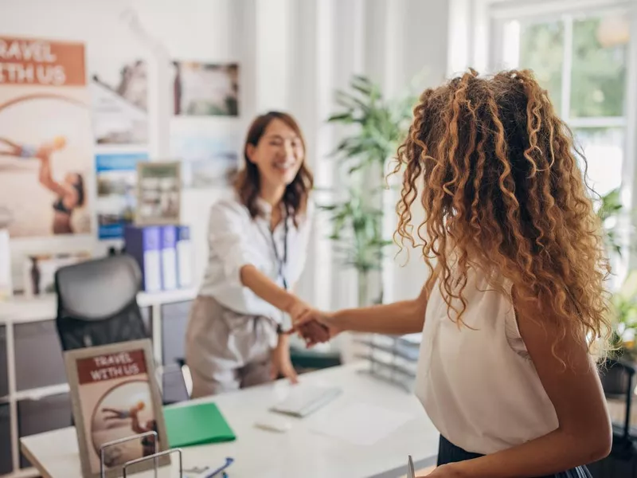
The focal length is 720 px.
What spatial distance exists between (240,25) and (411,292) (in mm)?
1814

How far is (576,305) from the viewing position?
1250 millimetres

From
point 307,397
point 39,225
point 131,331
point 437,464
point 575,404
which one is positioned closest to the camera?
point 575,404

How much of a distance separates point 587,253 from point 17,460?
2.80 m

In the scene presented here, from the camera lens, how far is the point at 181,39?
396 cm

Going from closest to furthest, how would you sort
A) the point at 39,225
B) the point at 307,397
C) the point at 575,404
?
the point at 575,404 < the point at 307,397 < the point at 39,225

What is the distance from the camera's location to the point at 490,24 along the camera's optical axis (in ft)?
12.0

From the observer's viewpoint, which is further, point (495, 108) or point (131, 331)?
point (131, 331)

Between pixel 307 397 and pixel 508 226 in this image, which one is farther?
pixel 307 397

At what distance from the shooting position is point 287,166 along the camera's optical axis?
2553mm

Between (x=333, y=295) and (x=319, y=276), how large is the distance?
151 mm

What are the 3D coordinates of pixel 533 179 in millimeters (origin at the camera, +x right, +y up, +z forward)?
(371, 103, 1243)

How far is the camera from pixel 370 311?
210 centimetres

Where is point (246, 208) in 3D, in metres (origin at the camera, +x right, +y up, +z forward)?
(-0.26, 0.11, 2.59)

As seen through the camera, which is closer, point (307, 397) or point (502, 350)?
point (502, 350)

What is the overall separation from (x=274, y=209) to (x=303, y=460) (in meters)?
1.13

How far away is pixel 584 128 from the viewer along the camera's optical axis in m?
3.41

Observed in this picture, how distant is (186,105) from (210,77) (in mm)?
219

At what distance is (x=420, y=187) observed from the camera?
1.61 meters

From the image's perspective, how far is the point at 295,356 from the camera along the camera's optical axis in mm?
3438

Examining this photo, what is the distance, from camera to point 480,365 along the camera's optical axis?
136 cm

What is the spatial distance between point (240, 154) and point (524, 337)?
3120 mm

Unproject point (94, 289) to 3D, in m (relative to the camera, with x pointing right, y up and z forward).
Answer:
(-0.82, -0.19, 2.63)
